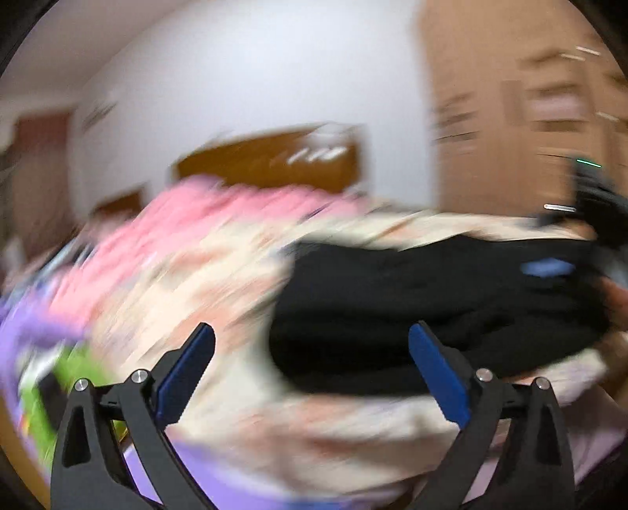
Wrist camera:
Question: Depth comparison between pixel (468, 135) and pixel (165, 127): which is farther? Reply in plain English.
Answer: Pixel (165, 127) is the more distant one.

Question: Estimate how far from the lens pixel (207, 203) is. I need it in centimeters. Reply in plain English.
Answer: Estimated at 130 cm.

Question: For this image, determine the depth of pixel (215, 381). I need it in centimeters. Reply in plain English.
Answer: Around 18 cm.

